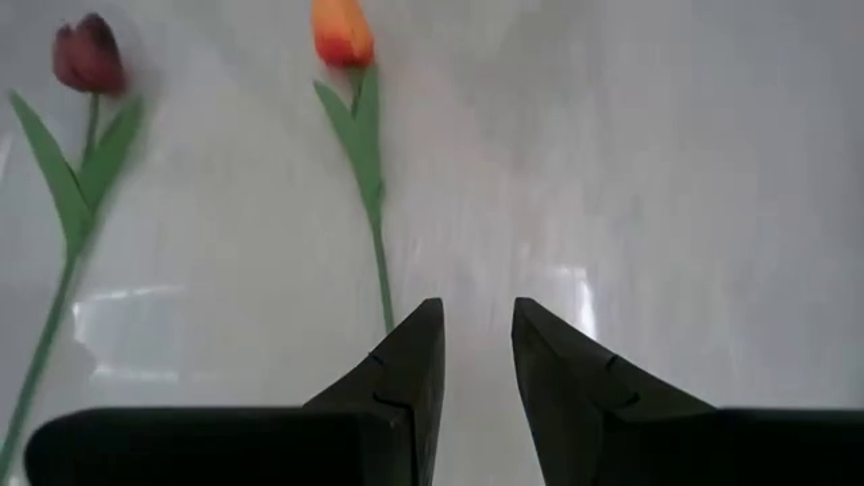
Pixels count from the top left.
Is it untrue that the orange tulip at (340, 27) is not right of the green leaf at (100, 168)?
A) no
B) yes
B
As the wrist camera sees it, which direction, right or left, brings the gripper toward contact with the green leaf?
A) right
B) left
B
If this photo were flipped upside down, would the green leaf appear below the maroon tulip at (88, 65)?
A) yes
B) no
B
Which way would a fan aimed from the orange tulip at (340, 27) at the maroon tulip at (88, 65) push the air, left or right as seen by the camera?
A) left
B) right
A
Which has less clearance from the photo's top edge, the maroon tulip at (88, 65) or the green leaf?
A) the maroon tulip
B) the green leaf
A
